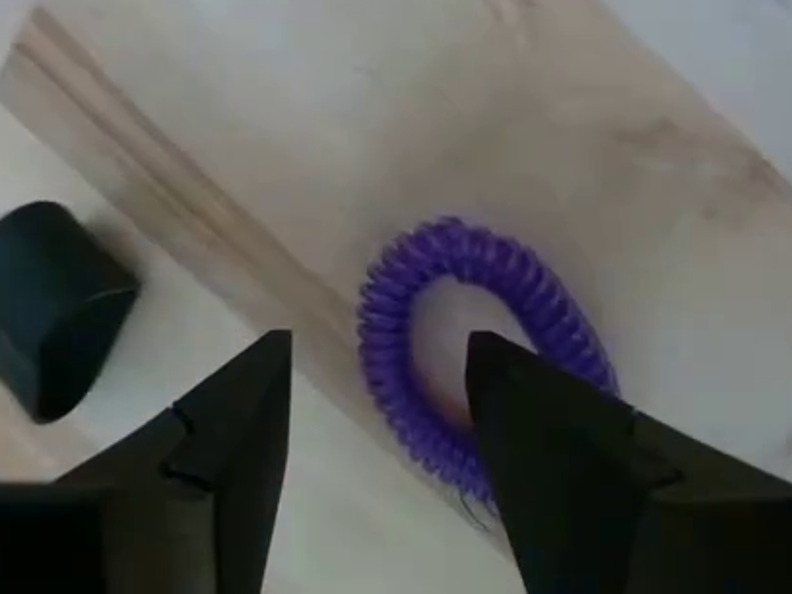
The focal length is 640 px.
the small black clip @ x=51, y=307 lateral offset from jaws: 0.059 meters to the left
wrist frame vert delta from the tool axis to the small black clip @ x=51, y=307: 0.007 meters up
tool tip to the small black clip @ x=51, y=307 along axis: 0.006 meters
